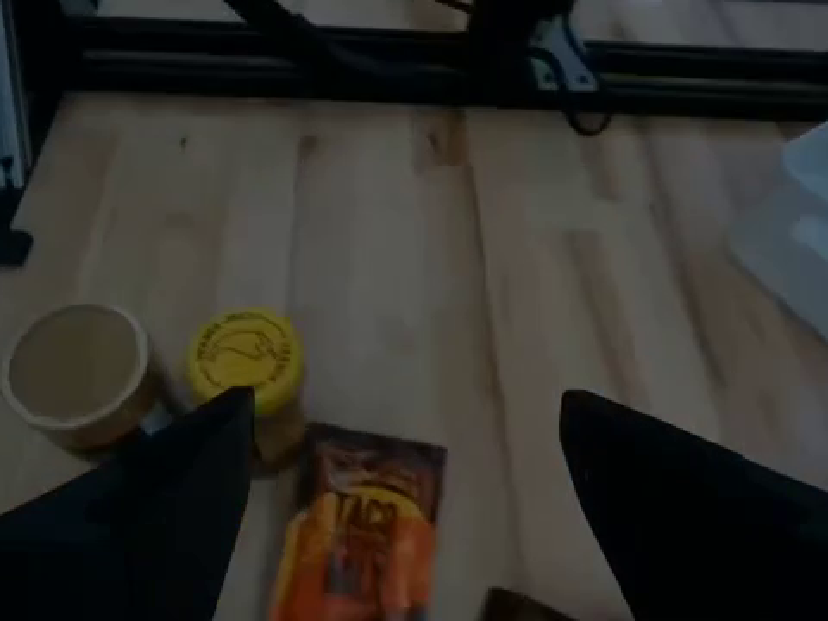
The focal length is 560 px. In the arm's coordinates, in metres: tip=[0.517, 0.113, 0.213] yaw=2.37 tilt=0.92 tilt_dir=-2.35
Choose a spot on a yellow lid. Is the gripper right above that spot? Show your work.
Yellow lid: at (245, 347)
Spot straight below the gripper: (377, 563)
Gap right in the image ≈ -0.058 m
Gap up in the image ≈ 0.069 m
Image right, in the arm's axes = (cos(yaw), sin(yaw)) = (cos(2.37), sin(2.37)) = (-0.717, 0.697)
Image up, in the arm's axes = (-sin(yaw), cos(yaw)) = (-0.697, -0.717)
Move = gap right · image right + gap up · image up = -0.058 · (-0.717, 0.697) + 0.069 · (-0.697, -0.717) = (-0.007, -0.090) m
New position = tip + move = (0.517, 0.113) + (-0.007, -0.090) = (0.510, 0.023) m
Distance to move = √((-0.007)² + (-0.090)²) = 0.090 m
Lined up (within 0.02 m)? 0.090 ≥ 0.02, so no
